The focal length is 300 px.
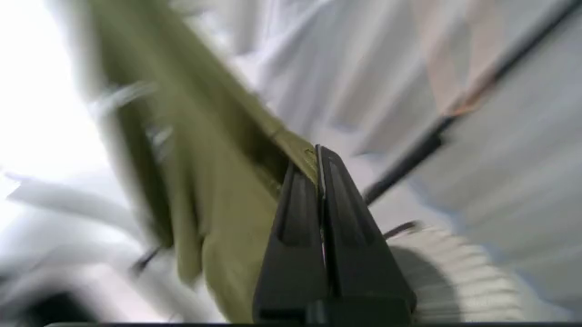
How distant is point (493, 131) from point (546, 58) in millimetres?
278

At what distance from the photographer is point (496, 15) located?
2.690ft

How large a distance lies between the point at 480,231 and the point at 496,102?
609 millimetres

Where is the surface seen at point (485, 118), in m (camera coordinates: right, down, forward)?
(0.689, -0.153, 1.030)

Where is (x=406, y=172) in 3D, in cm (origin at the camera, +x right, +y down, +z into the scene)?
(23.7, 2.1, 60.0)

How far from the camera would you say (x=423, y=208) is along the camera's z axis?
1.325m

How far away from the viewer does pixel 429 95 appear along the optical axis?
1.067 meters

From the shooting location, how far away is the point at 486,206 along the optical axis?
1212 millimetres

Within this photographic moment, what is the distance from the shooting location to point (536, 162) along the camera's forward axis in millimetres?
988

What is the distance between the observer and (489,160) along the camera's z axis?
1.094 metres

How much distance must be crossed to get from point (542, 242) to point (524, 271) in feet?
0.633

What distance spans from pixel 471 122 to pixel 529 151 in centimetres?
20.2

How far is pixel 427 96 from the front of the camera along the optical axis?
1073 mm

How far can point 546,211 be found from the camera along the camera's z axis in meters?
1.032

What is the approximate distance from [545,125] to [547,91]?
0.113 metres

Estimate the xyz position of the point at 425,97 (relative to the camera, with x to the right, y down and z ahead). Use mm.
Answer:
(498, -236, 1079)

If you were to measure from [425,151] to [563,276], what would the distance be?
110.5 cm

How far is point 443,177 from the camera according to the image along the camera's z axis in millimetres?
1281
